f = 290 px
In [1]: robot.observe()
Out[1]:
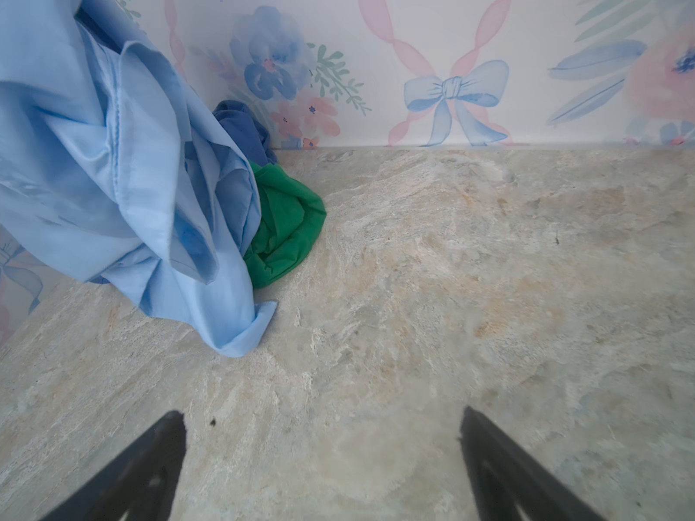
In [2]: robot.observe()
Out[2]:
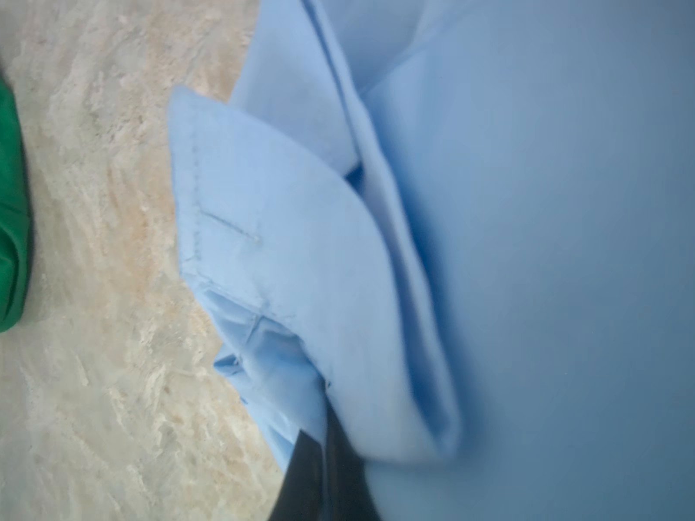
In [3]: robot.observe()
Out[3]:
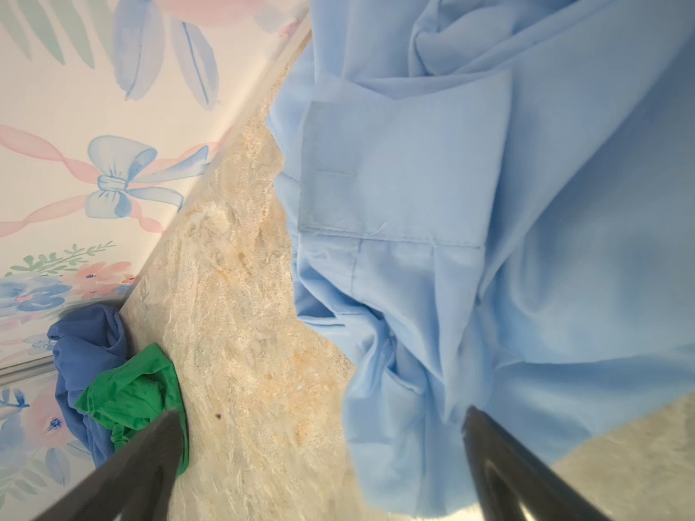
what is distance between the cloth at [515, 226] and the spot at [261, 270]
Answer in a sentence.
In the real scene, the cloth at [515, 226] and the spot at [261, 270] are separated by 0.242 m, point to point.
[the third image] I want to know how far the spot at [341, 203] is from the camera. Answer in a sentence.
Measured from the camera, the spot at [341, 203] is 0.128 m away.
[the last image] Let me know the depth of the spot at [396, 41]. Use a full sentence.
The distance from the camera to the spot at [396, 41] comes out to 0.128 m.
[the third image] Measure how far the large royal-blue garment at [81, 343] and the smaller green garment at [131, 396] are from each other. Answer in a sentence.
As the crow flies, the large royal-blue garment at [81, 343] to the smaller green garment at [131, 396] is 0.161 m.
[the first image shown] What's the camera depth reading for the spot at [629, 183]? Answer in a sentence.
The camera is separated from the spot at [629, 183] by 0.395 m.
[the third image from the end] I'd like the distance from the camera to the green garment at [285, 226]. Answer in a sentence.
The range from the camera to the green garment at [285, 226] is 0.431 m.
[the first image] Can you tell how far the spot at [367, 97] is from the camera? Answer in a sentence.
The spot at [367, 97] has a depth from the camera of 0.499 m.
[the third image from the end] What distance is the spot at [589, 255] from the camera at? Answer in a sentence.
From where the picture was taken, the spot at [589, 255] is about 0.353 m away.
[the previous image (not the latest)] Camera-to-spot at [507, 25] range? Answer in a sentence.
The z-distance from the camera to the spot at [507, 25] is 0.090 m.
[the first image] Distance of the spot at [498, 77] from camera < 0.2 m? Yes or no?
no
